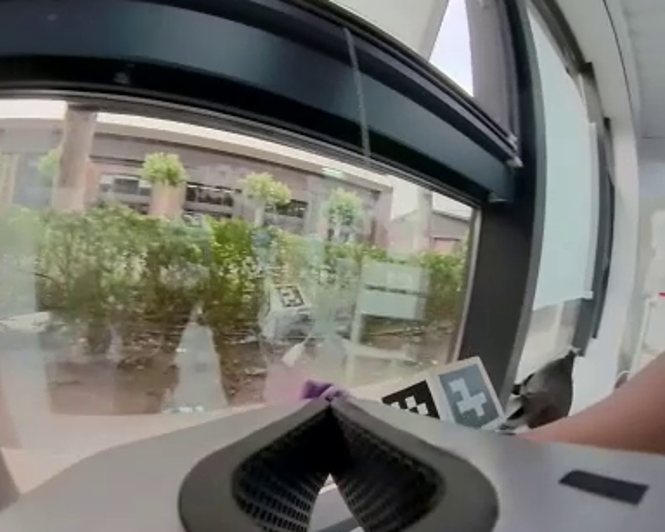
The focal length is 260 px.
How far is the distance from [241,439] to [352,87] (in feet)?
1.079

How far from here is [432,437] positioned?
0.222ft

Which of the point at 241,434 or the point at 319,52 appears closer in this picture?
the point at 241,434

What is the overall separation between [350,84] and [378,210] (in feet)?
0.661

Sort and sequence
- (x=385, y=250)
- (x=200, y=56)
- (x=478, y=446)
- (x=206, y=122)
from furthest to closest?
1. (x=385, y=250)
2. (x=206, y=122)
3. (x=200, y=56)
4. (x=478, y=446)

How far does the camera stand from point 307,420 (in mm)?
86

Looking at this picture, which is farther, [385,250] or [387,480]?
[385,250]

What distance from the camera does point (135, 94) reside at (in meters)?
0.214

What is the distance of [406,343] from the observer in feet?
1.712

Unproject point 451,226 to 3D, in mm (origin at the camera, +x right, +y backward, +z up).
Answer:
(246, -514, 84)

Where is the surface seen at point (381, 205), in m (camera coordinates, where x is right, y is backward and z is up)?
(0.081, -0.421, 0.100)

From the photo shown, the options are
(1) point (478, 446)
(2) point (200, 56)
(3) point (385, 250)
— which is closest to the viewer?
(1) point (478, 446)

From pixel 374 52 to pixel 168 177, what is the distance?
0.280 meters

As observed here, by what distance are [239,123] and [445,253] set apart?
446mm

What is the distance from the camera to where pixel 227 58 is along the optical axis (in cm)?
20.7

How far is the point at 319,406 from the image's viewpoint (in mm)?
96

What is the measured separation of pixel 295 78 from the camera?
9.64 inches

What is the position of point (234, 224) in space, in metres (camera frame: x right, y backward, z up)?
(-0.128, -0.327, 0.055)

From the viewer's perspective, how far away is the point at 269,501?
61 mm

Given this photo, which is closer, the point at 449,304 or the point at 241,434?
the point at 241,434

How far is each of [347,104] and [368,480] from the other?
1.114ft

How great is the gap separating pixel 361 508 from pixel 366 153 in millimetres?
394

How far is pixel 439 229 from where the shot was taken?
0.498m
